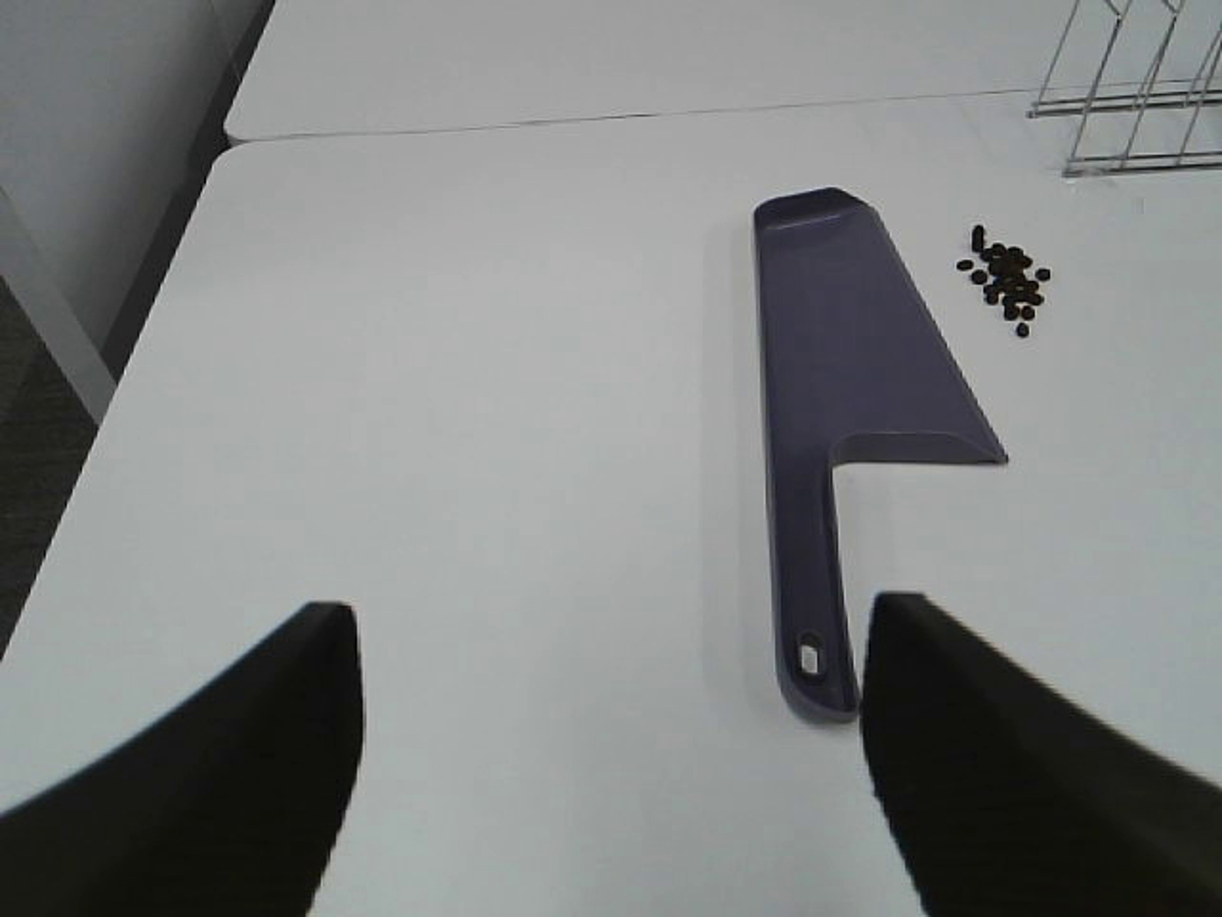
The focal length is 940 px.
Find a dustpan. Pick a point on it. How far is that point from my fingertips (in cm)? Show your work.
Where the fingertips would meet: pixel (607, 664), depth ≈ 12.1 cm
Dustpan: pixel (841, 365), depth ≈ 47.0 cm
Ahead = object depth - fingertip depth = 47.0 - 12.1 = 34.9 cm
Right of the fingertips ≈ 11.6 cm
Down from the fingertips ≈ -5.7 cm
Total distance = √(ahead² + right² + down²) = √(34.9² + 11.6² + (-5.7)²) = 37.2 cm
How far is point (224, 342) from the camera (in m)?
0.518
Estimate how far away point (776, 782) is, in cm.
35.1
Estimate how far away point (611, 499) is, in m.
0.437
